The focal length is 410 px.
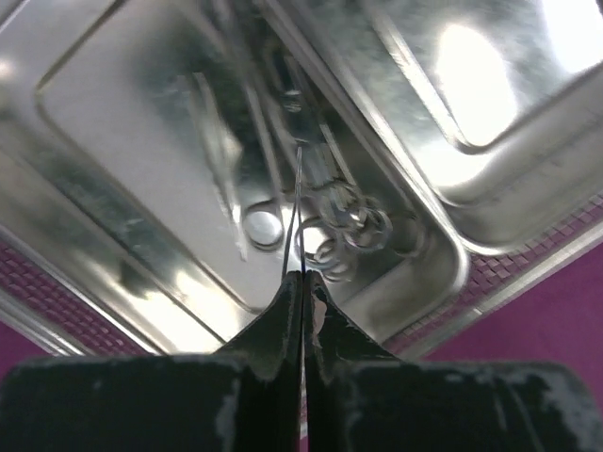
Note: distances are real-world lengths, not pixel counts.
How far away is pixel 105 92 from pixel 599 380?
0.383 meters

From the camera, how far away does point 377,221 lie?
23.2cm

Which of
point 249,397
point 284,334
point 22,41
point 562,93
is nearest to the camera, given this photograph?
point 249,397

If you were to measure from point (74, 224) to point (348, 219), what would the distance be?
0.485 feet

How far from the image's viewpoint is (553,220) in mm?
189

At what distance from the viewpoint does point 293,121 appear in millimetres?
207

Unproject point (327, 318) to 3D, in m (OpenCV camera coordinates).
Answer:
(0.006, 0.022, 0.096)

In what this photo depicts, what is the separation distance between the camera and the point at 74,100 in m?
0.201

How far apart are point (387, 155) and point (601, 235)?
0.105 metres

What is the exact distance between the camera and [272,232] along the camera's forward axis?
232 mm

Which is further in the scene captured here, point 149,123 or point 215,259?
point 215,259

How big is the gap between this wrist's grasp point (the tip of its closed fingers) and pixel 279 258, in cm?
9.1

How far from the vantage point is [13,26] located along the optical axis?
18.6cm

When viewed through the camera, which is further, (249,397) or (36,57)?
(36,57)

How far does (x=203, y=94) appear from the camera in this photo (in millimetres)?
201

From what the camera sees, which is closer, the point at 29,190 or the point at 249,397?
the point at 249,397

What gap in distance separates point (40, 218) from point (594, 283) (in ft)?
1.097

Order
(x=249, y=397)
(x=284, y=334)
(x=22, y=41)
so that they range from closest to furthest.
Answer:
1. (x=249, y=397)
2. (x=284, y=334)
3. (x=22, y=41)

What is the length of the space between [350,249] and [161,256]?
0.358ft

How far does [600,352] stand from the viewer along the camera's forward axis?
0.948 feet

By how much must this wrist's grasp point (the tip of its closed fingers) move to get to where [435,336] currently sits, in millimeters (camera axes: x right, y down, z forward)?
(64, 34, 46)

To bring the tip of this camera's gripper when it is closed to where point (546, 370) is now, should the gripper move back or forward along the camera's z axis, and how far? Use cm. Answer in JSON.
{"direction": "back", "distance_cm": 11.7}

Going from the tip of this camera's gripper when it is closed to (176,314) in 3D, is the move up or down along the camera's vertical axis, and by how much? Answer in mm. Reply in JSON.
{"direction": "down", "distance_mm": 35}

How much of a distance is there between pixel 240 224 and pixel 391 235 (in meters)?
0.087

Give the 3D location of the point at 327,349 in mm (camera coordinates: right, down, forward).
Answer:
(5, 24, 78)

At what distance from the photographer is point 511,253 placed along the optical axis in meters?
0.191

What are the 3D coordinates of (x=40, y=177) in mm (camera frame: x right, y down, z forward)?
(-136, -25, 213)
